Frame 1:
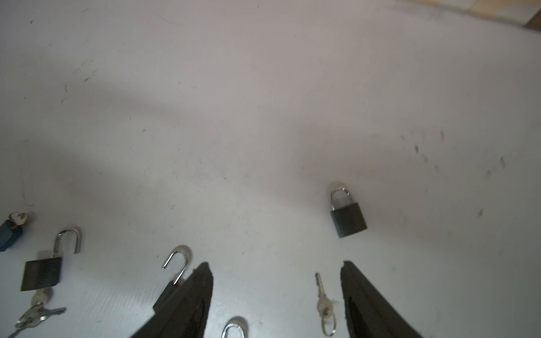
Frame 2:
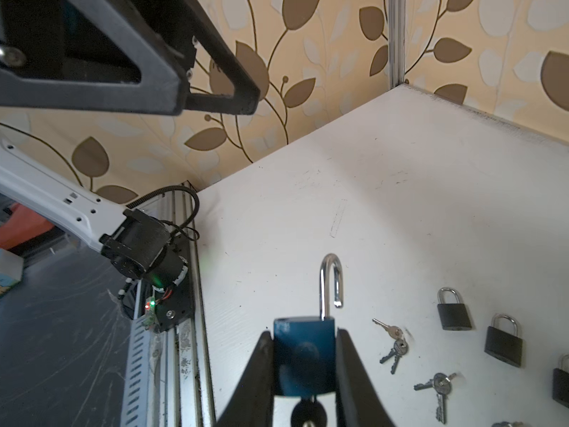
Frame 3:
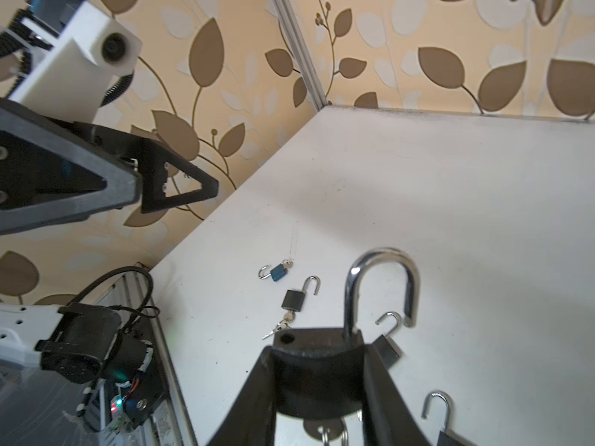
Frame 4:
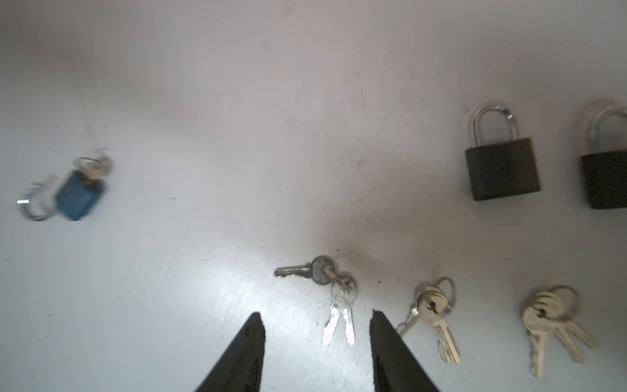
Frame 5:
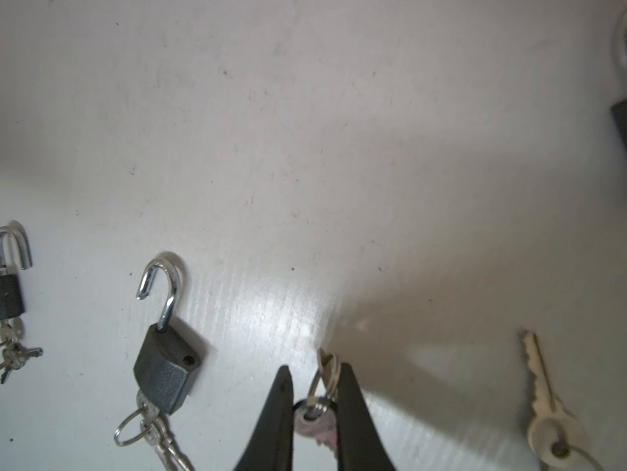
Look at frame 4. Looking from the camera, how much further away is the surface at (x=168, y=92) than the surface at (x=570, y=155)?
37 millimetres

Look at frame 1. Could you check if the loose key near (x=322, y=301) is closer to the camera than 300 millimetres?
Yes

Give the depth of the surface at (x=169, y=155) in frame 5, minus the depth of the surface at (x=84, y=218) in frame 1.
-102 millimetres

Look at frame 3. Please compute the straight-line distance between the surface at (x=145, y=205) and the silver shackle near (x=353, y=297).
232 millimetres

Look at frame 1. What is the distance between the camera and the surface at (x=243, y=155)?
242 millimetres

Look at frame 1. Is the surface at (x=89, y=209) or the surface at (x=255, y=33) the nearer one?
The surface at (x=89, y=209)

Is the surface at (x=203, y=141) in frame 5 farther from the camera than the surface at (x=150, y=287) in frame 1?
No

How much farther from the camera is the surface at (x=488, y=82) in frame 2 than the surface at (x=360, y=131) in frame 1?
255 millimetres

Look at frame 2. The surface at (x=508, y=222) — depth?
343 millimetres

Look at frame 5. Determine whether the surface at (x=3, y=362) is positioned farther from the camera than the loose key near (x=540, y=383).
Yes

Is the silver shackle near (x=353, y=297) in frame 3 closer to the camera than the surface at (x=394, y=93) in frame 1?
Yes

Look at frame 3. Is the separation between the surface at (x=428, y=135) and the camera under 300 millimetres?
No

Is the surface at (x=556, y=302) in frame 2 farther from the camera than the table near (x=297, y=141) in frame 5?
Yes

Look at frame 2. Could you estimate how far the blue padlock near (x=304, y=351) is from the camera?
90 millimetres

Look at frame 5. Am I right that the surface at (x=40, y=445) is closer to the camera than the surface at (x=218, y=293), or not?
No

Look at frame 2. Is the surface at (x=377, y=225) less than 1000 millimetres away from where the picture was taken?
Yes

